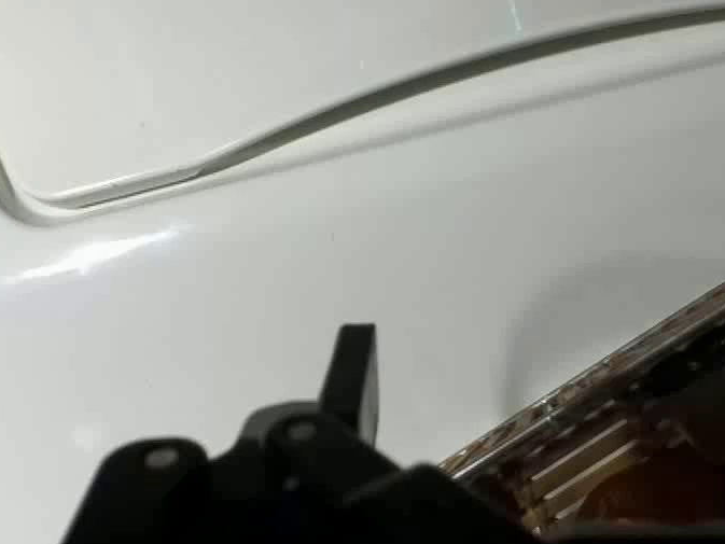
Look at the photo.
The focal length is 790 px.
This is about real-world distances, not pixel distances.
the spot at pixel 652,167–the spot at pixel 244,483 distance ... 320 mm.
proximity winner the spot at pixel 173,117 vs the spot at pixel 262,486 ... The spot at pixel 262,486.
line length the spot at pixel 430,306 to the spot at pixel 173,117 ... 156 mm.
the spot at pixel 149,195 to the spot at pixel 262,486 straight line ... 305 mm.
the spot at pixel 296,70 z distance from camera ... 396 mm.
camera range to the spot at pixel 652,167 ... 379 mm.
